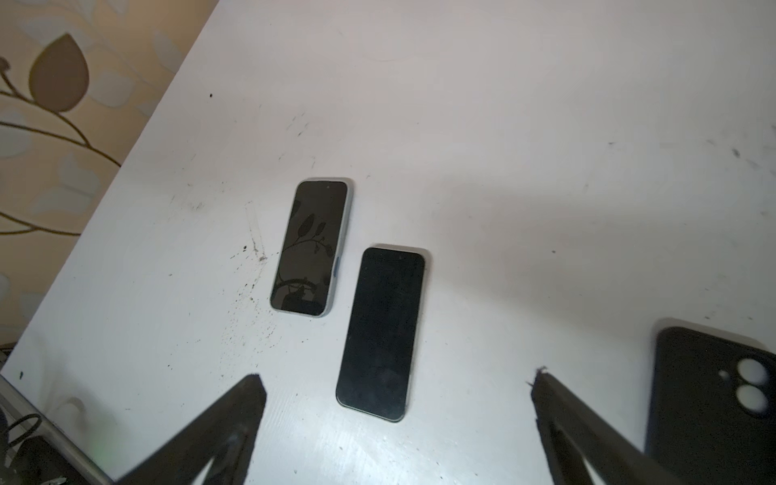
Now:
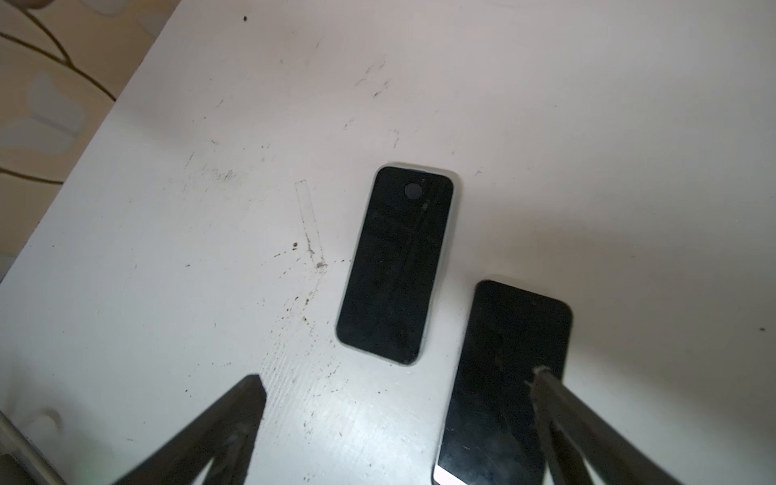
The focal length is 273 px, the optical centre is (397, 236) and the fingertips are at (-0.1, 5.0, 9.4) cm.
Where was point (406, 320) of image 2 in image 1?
[318, 285]
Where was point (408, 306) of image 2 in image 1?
[319, 276]
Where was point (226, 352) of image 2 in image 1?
[196, 332]
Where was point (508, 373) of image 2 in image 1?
[384, 309]
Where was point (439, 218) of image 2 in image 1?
[338, 211]
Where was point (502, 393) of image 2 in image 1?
[382, 323]
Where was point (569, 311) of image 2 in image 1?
[423, 259]
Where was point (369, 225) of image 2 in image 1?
[292, 224]
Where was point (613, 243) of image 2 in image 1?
[456, 209]
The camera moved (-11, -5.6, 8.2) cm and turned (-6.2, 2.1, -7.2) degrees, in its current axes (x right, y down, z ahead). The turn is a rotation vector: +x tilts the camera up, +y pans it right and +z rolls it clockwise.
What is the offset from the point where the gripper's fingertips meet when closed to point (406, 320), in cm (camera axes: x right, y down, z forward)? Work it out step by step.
Match in image 1: (318, 285)
Lens distortion: small
Corrected for the turn = (318, 285) rotated by (6.2, -2.1, 7.2) degrees = (304, 245)
Parallax in x = 304 - 406 = -102 px
Pixels from centre = 304 - 397 = -93 px
Depth = (focal length * move right - pixels from centre * move ahead) / parallax = (273 * (-11) - (-93) * 8.2) / (-102) = (-3003 - (-762.6)) / (-102) = -2240.4 / (-102) = 22.0 cm
Right of the camera: about 0.7 cm
Down from the camera: about 6.4 cm
From the fingertips = (right, down, depth) - fingertips = (0.7, 6.4, 22.0) - (-0.1, 5.0, 9.4) = (0.8, 1.4, 12.6) cm
If I closed now, would that point be between the fingertips? no
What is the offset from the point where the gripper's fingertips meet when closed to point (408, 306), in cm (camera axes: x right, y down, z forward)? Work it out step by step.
Match in image 1: (319, 276)
Lens distortion: small
Corrected for the turn = (319, 276) rotated by (6.2, -2.1, 7.2) degrees = (306, 236)
Parallax in x = 306 - 408 = -102 px
Pixels from centre = 306 - 397 = -91 px
Depth = (focal length * move right - pixels from centre * move ahead) / parallax = (273 * (-11) - (-91) * 8.2) / (-102) = (-3003 - (-746.2)) / (-102) = -2256.8 / (-102) = 22.1 cm
Right of the camera: about 0.9 cm
Down from the camera: about 5.4 cm
From the fingertips = (right, down, depth) - fingertips = (0.9, 5.4, 22.1) - (-0.1, 5.0, 9.4) = (1.0, 0.4, 12.7) cm
If I closed now, would that point be between the fingertips? no
